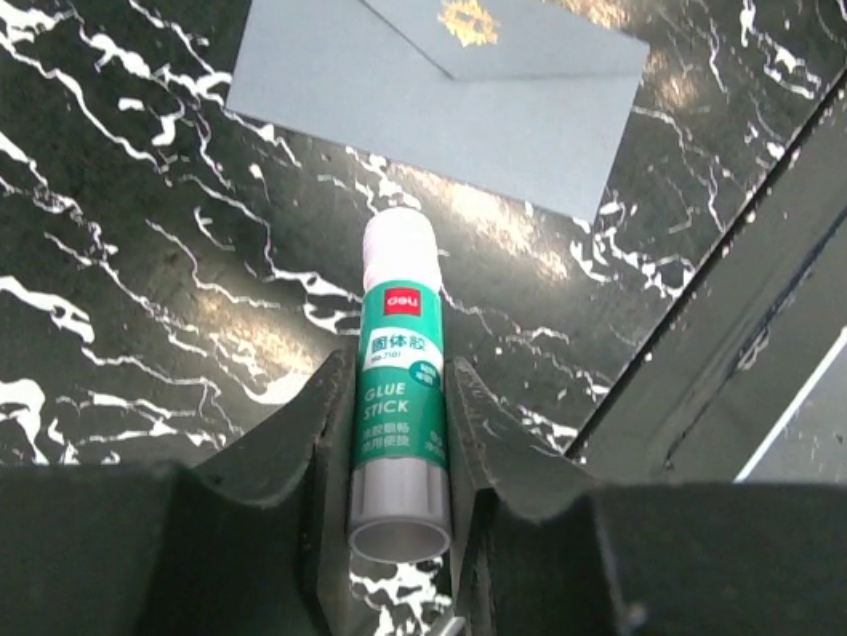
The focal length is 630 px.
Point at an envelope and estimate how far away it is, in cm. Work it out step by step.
Location: (385, 50)
Edges: (253, 0), (627, 118)
Size in pixels = √((627 − 253)² + (118 − 0)²) = 392 px
Actual size ≈ 21.9 cm
Distance = focal length × actual size ÷ size in pixels = 630 × 21.9 ÷ 392 = 35.2 cm
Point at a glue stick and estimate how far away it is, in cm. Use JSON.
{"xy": [399, 519], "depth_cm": 10.8}
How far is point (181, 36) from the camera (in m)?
0.308
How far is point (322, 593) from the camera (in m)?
0.090
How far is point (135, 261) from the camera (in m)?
0.323
